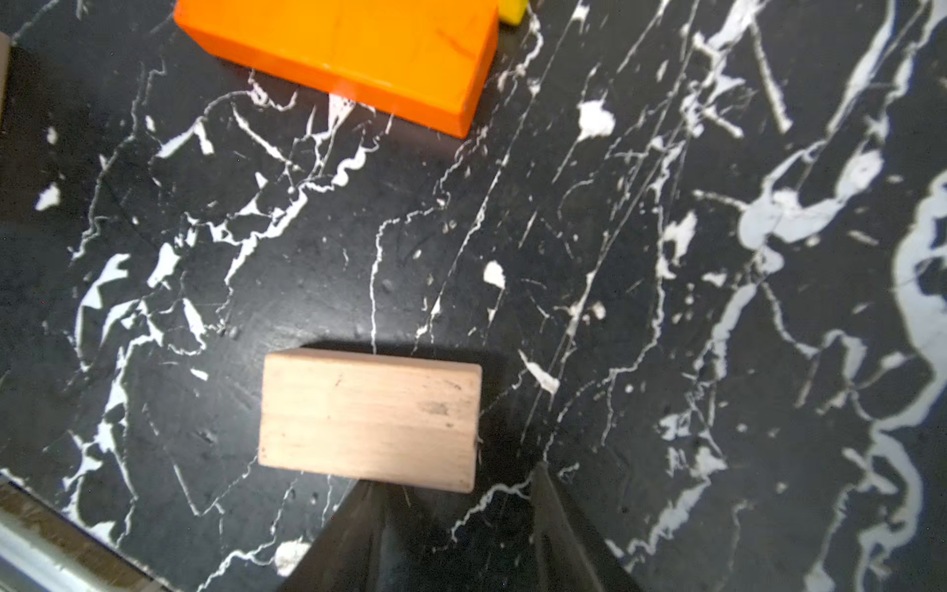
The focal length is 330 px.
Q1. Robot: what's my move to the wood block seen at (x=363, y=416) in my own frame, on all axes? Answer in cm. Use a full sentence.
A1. The fingertips will meet the wood block seen at (x=363, y=416) after a gripper-frame move of 2 centimeters to the left, 3 centimeters up and 0 centimeters back.

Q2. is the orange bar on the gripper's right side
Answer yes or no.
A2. no

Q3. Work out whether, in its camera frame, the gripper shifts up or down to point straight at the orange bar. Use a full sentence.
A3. To aim directly at the orange bar, the end effector must shift, in its own camera frame, up.

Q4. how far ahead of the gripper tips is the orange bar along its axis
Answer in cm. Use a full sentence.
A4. Along where the gripper points, the separation between its tips and the orange bar is 4 centimeters.

